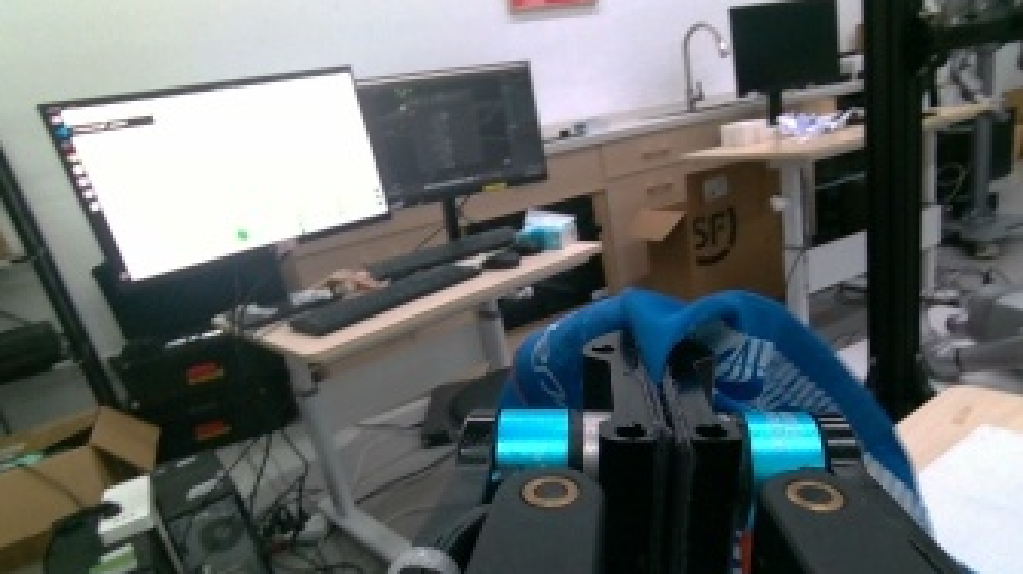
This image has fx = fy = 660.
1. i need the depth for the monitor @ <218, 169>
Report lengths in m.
Estimated at 1.380 m.
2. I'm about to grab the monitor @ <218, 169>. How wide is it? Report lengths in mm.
Approximately 340 mm.
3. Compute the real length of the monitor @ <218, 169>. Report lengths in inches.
Estimated 23.3 in.
